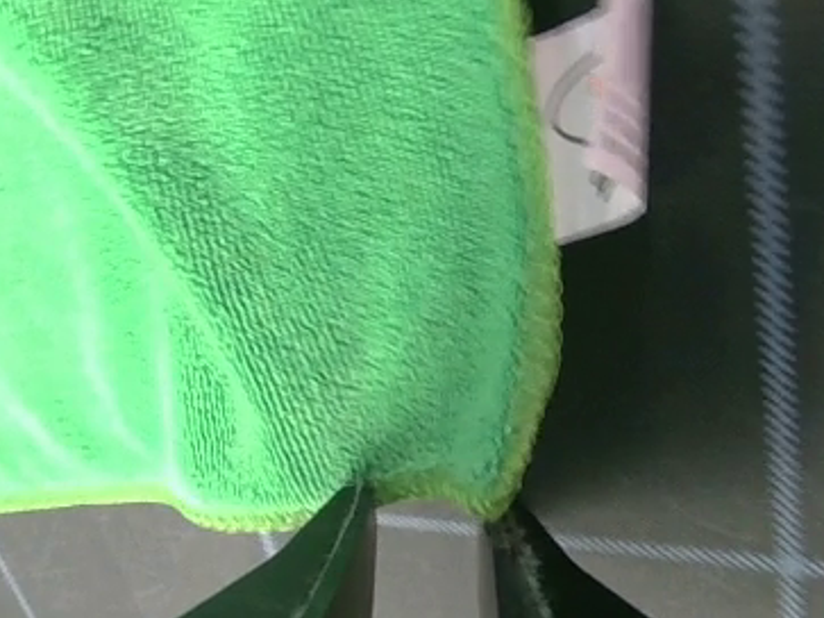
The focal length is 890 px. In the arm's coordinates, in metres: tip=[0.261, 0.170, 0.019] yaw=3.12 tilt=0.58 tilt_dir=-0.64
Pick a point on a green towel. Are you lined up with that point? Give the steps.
Green towel: at (130, 176)
Where the gripper would land: (429, 507)
Gap right in the picture ≈ -0.053 m
Gap up in the picture ≈ 0.050 m
Picture right, in the arm's axes = (cos(yaw), sin(yaw)) = (cos(3.12), sin(3.12)) = (-1.000, 0.022)
Picture up, in the arm's axes = (-sin(yaw), cos(yaw)) = (-0.022, -1.000)
Move = gap right × picture right + gap up × picture up = -0.053 × (-1.000, 0.022) + 0.050 × (-0.022, -1.000) = (0.052, -0.051) m
Goal = tip + move = (0.261, 0.170) + (0.052, -0.051) = (0.313, 0.119) m
Length of the move = √(0.052² + (-0.051)²) = 0.073 m
Lined up (within 0.02 m)? 0.073 ≥ 0.02, so no
